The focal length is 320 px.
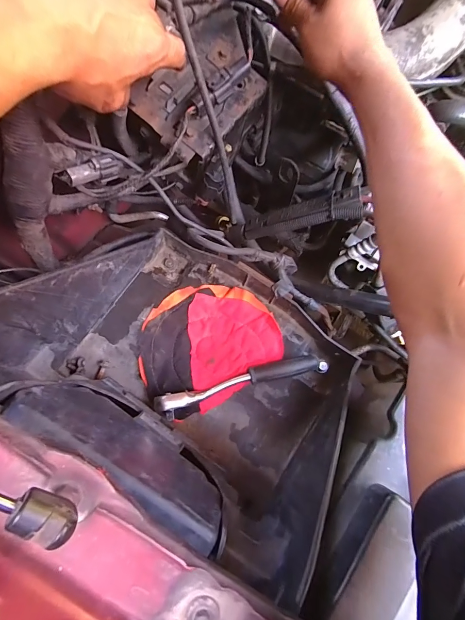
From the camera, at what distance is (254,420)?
39.4 cm

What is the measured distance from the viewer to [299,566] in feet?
0.768

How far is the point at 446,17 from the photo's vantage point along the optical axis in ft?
1.233

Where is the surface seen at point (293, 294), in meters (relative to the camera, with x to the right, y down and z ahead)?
(0.080, -0.020, 0.415)

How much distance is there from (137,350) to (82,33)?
0.313 m

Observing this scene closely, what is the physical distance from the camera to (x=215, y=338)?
0.402 m

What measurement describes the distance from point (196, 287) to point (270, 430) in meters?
0.207

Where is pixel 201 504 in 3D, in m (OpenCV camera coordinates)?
(-0.023, 0.147, 0.240)

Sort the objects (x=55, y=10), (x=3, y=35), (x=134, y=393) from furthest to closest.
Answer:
(x=134, y=393), (x=55, y=10), (x=3, y=35)

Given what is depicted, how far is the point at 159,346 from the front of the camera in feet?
1.326

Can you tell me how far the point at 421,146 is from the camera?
237 mm

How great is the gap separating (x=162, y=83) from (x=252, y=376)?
1.091 ft

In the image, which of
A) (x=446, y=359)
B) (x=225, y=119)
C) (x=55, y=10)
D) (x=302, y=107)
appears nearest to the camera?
(x=55, y=10)

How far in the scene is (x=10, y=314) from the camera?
0.272 m

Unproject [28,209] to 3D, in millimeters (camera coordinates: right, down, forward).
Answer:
(-196, -96, 304)

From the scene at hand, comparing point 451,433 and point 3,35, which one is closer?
point 3,35

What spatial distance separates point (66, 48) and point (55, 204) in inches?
7.48

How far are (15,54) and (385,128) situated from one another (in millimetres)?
250

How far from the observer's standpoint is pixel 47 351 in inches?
13.65

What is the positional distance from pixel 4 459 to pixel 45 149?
0.252 m

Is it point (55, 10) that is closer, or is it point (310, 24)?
point (55, 10)

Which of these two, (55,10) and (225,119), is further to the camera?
(225,119)

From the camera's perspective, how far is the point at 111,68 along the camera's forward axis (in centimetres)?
20.6
